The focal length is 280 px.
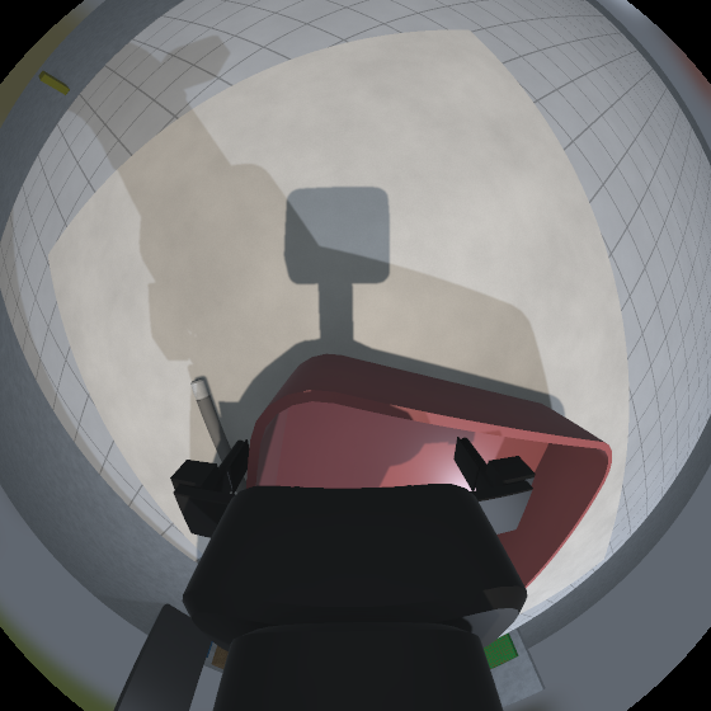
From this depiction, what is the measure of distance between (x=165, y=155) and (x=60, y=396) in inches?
8.92

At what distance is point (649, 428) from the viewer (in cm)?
17.0

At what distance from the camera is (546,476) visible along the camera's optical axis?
0.15 meters

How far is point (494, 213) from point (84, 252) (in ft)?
0.94

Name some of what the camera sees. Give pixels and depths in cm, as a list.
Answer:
- bin [424,448]: 15.6 cm
- pen [212,422]: 14.5 cm

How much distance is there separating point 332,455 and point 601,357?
0.678 ft

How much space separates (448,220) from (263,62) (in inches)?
6.83

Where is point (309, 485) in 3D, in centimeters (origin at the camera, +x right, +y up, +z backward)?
(-2.9, -8.2, -16.0)

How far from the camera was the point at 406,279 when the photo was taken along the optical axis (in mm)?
140

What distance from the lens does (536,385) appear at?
0.15 meters

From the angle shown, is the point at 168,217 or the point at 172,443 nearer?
the point at 168,217

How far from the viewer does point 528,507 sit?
0.512 ft

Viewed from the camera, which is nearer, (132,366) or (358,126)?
(358,126)

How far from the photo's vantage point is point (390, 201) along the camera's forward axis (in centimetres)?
13.2

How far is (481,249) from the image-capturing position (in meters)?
0.14

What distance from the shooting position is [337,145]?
12.4 cm

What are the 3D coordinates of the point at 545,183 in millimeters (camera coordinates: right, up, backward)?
(125, 113, -128)
